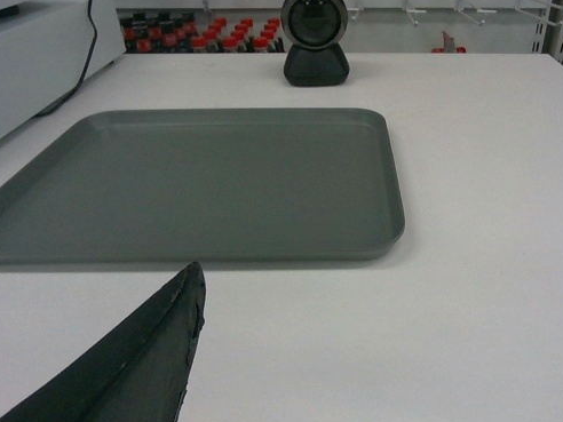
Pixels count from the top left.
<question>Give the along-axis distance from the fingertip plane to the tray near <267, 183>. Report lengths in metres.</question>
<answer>0.29 m</answer>
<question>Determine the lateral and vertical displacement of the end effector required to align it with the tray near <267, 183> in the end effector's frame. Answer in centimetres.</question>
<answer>left 9 cm, down 16 cm</answer>
